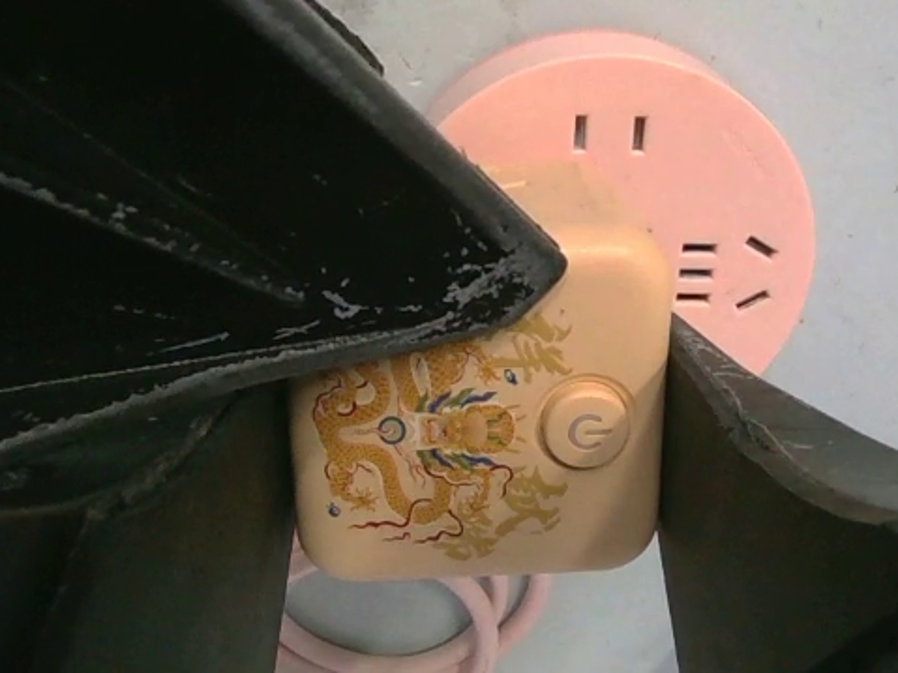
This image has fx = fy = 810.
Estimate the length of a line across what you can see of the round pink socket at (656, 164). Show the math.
Real span ≈ 9.2 cm
Opposite edges: (507, 51), (809, 280)
Span in the image = √((809 - 507)² + (280 - 51)²) = 379 px
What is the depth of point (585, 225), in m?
0.11
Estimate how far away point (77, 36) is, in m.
0.06
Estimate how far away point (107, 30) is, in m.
0.06
